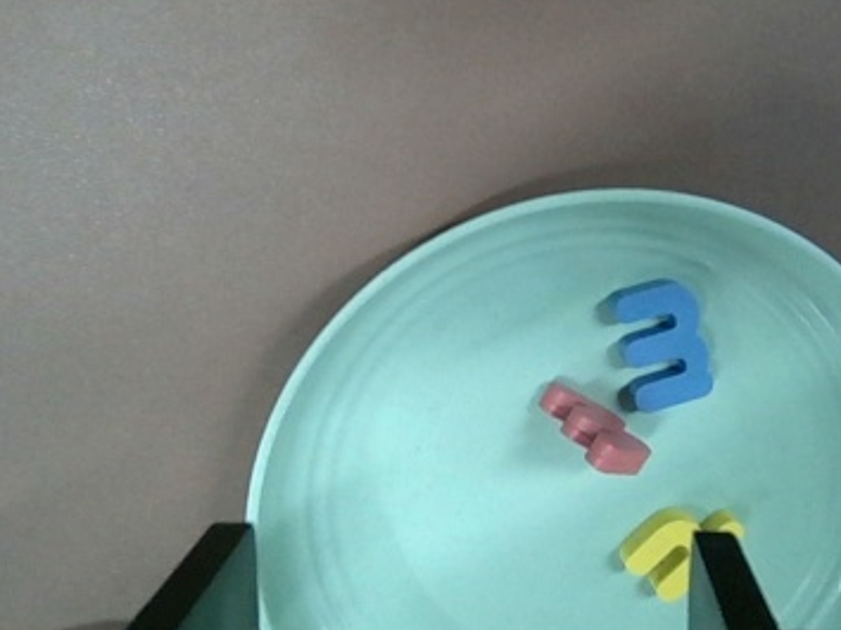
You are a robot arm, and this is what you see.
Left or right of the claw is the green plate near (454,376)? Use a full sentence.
Horizontally, the green plate near (454,376) is offset from the gripper to the left.
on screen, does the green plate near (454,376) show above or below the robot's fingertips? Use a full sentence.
In the image, the green plate near (454,376) is above the robot's fingertips.
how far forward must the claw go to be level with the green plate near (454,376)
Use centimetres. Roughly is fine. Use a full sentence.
Counting only the direction the gripper points, the green plate near (454,376) is ahead of the jaw tips by 11 cm.
